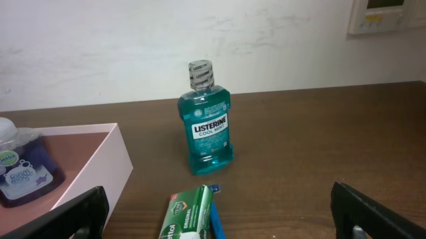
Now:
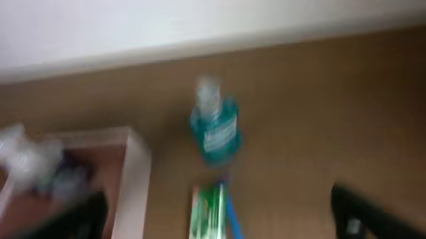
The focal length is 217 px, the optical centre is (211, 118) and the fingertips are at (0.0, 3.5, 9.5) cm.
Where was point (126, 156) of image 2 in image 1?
[106, 138]
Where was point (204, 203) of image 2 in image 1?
[182, 205]
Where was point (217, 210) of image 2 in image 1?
[198, 210]
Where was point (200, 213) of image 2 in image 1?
[175, 212]
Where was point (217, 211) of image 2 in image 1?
[198, 211]
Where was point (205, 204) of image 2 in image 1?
[183, 206]
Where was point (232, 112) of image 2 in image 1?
[224, 98]
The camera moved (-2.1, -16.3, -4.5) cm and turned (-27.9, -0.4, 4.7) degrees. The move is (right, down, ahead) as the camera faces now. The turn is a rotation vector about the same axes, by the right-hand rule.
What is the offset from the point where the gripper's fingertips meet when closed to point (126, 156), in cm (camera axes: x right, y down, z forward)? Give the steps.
Same point in image 1: (106, 138)
Lens distortion: small
With the camera's turn undone = (106, 138) rotated by (27.9, 0.4, -4.7) degrees = (98, 37)
Shift in y = 37 − 156 = -119 px
Pixels from centre = 37 − 118 = -81 px
Depth = (focal length × move down − pixels from centre × move ahead) / shift = (217 × (-16.3) − (-81) × (-4.5)) / (-119) = (-3537.1 − 364.5) / (-119) = -3901.6 / (-119) = 32.8 cm
Right of the camera = (x − centre x) × depth / focal length = (126 − 211) × 32.8 / 217 = -12.8 cm
Down from the camera = (y − centre y) × depth / focal length = (156 − 118) × 32.8 / 217 = 5.7 cm
From the fingertips = (right, down, depth) − fingertips = (-12.8, 5.7, 32.8) − (0.0, 3.5, 9.5) = (-12.8, 2.2, 23.3) cm
If I closed now, would that point be between the fingertips? no
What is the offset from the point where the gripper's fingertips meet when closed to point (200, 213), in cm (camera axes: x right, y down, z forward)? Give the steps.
Same point in image 1: (175, 212)
Lens distortion: small
With the camera's turn undone = (175, 212) rotated by (27.9, 0.4, -4.7) degrees = (182, 103)
Shift in y = 103 − 213 = -110 px
Pixels from centre = 103 − 118 = -15 px
Depth = (focal length × move down − pixels from centre × move ahead) / shift = (217 × (-16.3) − (-15) × (-4.5)) / (-110) = (-3537.1 − 67.5) / (-110) = -3604.6 / (-110) = 32.8 cm
Right of the camera = (x − centre x) × depth / focal length = (200 − 211) × 32.8 / 217 = -1.7 cm
Down from the camera = (y − centre y) × depth / focal length = (213 − 118) × 32.8 / 217 = 14.4 cm
From the fingertips = (right, down, depth) − fingertips = (-1.7, 14.4, 32.8) − (0.0, 3.5, 9.5) = (-1.7, 10.9, 23.3) cm
If I closed now, would that point be between the fingertips? no
